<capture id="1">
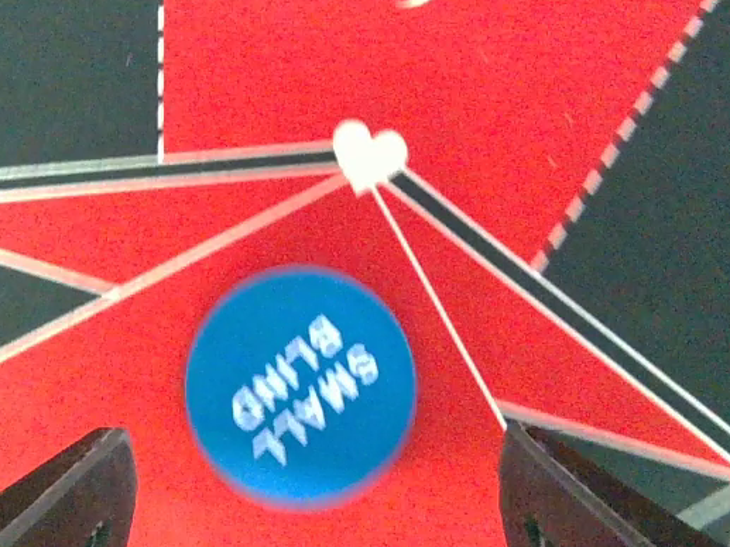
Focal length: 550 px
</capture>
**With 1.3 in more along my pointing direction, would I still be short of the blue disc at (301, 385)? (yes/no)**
no

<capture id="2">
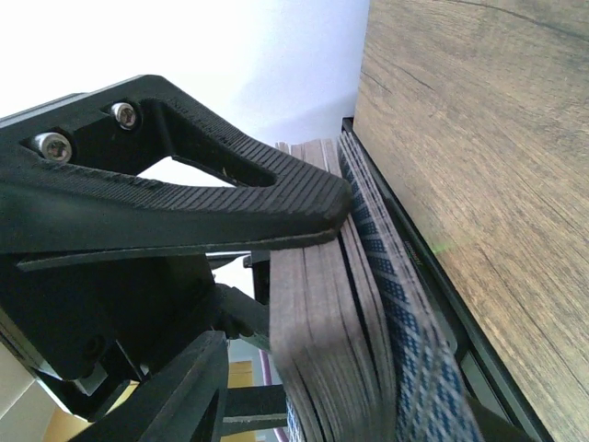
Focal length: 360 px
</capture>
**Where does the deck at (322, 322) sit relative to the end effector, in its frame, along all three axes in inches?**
right 0.1 in; up 1.3 in; back 1.1 in

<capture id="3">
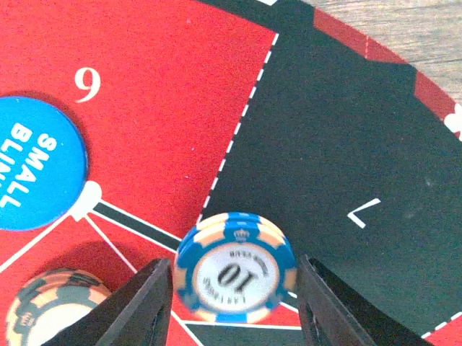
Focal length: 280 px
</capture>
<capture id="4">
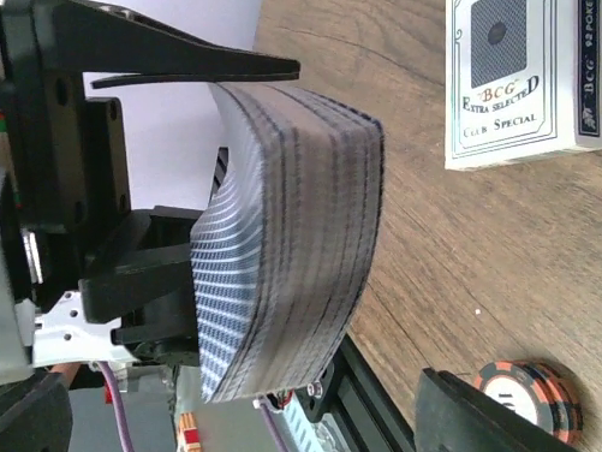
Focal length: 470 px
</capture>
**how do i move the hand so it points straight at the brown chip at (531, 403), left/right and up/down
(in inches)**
right 4.7 in; down 3.0 in

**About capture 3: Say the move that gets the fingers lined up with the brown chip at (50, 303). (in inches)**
left 2.4 in; down 0.3 in

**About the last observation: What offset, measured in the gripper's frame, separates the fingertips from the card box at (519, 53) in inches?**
right 4.6 in; up 2.2 in; forward 5.4 in

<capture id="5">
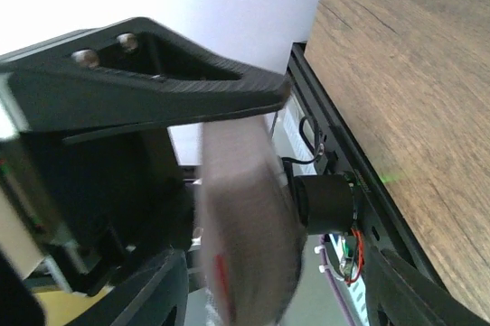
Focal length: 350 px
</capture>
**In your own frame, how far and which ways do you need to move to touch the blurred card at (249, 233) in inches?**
left 0.2 in; up 0.8 in; back 0.3 in

